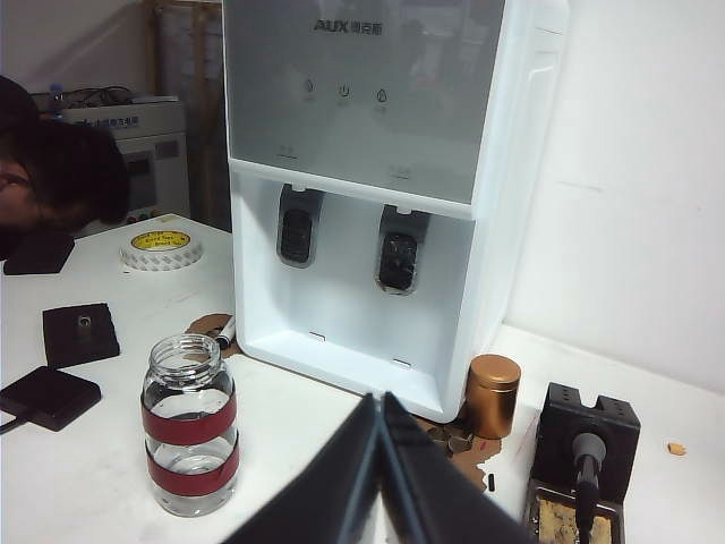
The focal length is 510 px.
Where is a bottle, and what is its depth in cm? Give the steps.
Pixel: (189, 396)
Opposite edges: (185, 334), (194, 515)
Size in the image = √((194 − 185)² + (515 − 334)²) = 181 px
Actual size ≈ 13.3 cm
Distance = focal length × actual size / size in the image = 510 × 13.3 / 181 = 37.5 cm
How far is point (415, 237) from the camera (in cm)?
42.4
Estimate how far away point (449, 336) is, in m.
0.46
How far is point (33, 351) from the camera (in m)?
0.55
